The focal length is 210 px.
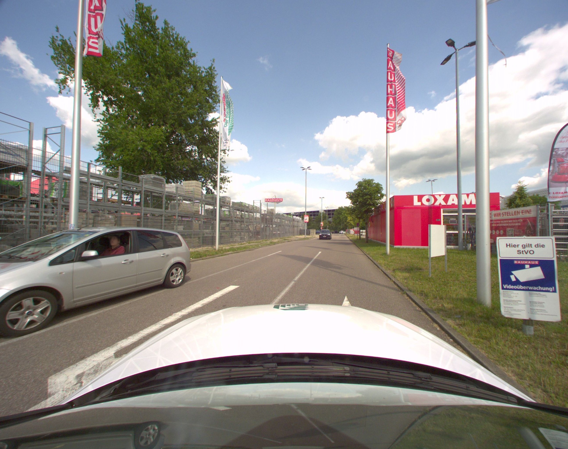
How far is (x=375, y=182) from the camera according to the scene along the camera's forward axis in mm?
21478

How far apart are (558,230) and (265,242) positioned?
65.8ft

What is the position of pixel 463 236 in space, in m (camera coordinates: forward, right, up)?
(12.39, 10.21, -0.73)

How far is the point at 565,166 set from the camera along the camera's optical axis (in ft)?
26.3

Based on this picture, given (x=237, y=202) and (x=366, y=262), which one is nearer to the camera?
(x=366, y=262)

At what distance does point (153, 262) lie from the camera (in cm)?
497

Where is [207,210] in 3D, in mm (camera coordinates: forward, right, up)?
(16741, -6327, 1009)

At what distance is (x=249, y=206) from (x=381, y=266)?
1987 centimetres

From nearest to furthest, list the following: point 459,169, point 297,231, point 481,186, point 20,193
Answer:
point 481,186, point 20,193, point 459,169, point 297,231

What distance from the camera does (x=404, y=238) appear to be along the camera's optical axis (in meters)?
14.5

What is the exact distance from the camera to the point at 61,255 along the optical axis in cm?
351

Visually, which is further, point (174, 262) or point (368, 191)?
point (368, 191)

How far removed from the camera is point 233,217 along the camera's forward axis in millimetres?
20996

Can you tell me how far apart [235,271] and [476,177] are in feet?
23.5

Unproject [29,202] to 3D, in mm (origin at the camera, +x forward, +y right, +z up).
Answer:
(7176, -8720, 676)

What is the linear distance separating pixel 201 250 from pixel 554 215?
17250mm

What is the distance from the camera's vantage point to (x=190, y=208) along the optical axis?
15.8 meters

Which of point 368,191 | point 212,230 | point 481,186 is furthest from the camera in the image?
point 368,191

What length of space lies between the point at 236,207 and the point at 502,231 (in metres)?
20.2

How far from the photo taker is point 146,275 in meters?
4.86

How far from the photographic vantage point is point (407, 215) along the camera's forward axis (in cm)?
1451

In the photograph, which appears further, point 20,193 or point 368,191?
point 368,191

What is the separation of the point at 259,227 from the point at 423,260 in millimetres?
20621
